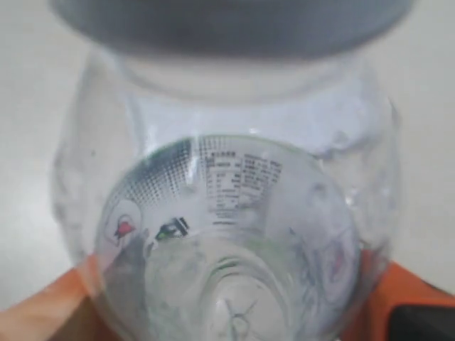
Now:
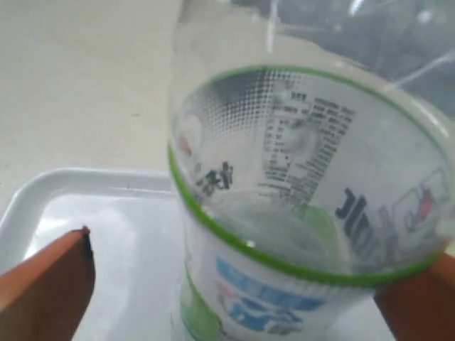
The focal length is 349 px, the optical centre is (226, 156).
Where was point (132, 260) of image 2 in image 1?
[198, 89]
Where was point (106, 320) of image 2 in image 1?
[197, 111]
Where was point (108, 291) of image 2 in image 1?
[192, 102]
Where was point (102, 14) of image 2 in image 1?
out of view
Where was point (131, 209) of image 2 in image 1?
[186, 71]
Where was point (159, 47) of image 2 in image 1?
out of view
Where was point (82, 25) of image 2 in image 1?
out of view
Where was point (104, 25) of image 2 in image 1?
out of view
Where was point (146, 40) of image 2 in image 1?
out of view
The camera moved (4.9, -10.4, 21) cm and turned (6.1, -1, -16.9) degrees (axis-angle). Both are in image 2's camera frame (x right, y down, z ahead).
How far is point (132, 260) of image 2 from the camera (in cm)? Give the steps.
In image 1: (198, 89)
Lens distortion: small
Without the rotation = (198, 89) rotated by (-6.1, 1, 16.9) degrees = (219, 122)
Parallax in y = 122 − 260 = -138 px
Pixels from centre = 122 − 156 = -34 px
Depth = (focal length × move down − pixels from centre × move ahead) / parallax = (349 × (-10.4) − (-34) × 21) / (-138) = (-3629.6 − (-714)) / (-138) = -2915.6 / (-138) = 21.1 cm
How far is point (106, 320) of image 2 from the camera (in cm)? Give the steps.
In image 1: (197, 111)
Lens distortion: small
Without the rotation = (197, 111) rotated by (-6.1, 1, 16.9) degrees = (212, 142)
Parallax in y = 142 − 320 = -178 px
Pixels from centre = 142 − 156 = -14 px
Depth = (focal length × move down − pixels from centre × move ahead) / parallax = (349 × (-10.4) − (-14) × 21) / (-178) = (-3629.6 − (-294)) / (-178) = -3335.6 / (-178) = 18.7 cm
